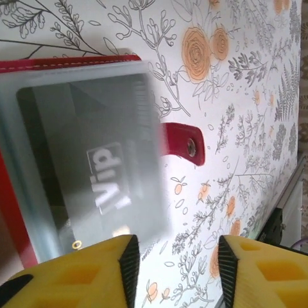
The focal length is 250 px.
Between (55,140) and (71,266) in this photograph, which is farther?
(55,140)

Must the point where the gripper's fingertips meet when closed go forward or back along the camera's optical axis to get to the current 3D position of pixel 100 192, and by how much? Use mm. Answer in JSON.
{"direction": "forward", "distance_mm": 25}

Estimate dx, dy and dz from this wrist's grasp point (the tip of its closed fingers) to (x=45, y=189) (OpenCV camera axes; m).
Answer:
(-0.052, -0.021, 0.007)

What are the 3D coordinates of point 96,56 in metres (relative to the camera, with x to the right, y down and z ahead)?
(-0.028, -0.048, 0.125)

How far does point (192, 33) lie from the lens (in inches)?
7.10

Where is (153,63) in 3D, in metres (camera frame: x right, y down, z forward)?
(0.000, -0.056, 0.154)

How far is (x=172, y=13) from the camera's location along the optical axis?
0.162 metres

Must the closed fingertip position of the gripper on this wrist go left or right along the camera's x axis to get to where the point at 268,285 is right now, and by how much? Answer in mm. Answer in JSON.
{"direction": "right", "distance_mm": 17}

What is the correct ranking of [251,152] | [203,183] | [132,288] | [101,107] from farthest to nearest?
[251,152] → [203,183] → [101,107] → [132,288]

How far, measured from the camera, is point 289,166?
1.497 ft

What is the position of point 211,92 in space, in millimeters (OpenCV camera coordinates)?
(50, -52, 210)

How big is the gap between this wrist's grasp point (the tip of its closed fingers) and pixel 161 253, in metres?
0.097

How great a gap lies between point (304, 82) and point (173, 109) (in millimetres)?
458

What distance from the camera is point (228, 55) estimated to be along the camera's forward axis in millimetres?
225

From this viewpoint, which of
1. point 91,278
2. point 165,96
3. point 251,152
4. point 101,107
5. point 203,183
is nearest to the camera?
point 91,278

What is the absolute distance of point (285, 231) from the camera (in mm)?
475

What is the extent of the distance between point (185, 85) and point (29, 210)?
0.426 ft

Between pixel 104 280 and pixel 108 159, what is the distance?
0.064m

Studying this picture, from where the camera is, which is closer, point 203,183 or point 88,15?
point 88,15

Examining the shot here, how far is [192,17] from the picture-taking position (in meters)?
0.179

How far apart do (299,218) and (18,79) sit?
655mm

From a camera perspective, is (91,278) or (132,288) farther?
(132,288)

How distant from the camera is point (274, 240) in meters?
0.387

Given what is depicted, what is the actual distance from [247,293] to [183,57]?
0.154m

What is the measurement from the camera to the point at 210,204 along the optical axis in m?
0.230

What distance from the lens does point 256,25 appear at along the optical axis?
26.5 centimetres

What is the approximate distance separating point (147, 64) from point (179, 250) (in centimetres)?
14.2
